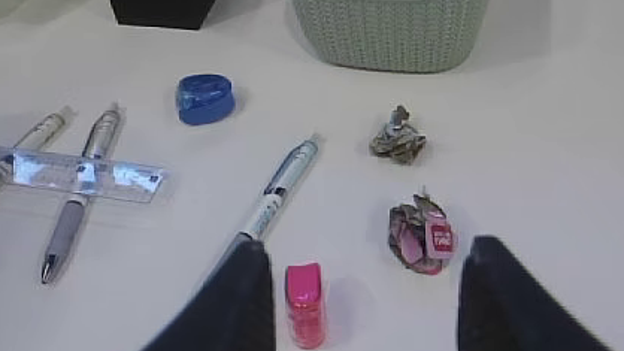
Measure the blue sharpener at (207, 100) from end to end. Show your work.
Real size ≈ 3.9 cm
Edge pixels: (176, 100), (233, 100)
Size in the image = 233 - 176 = 57 px
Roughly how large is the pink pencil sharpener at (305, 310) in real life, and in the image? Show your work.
Real size ≈ 4.5 cm
Edge pixels: (300, 266), (311, 349)
Size in the image = sqrt((311 - 300)^2 + (349 - 266)^2) = 84 px
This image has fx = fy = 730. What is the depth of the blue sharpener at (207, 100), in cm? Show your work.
Distance from the camera = focal length * real size / size in the image = 730 * 3.9 / 57 = 49.9 cm
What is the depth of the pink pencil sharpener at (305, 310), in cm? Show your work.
Distance from the camera = focal length * real size / size in the image = 730 * 4.5 / 84 = 39.1 cm
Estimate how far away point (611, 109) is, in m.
0.514
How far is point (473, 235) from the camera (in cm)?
44.0
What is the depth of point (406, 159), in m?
0.477
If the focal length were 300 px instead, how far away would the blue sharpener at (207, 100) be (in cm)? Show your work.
Distance from the camera = focal length * real size / size in the image = 300 * 3.9 / 57 = 20.5 cm
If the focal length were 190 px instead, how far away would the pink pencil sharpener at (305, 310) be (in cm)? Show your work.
Distance from the camera = focal length * real size / size in the image = 190 * 4.5 / 84 = 10.2 cm
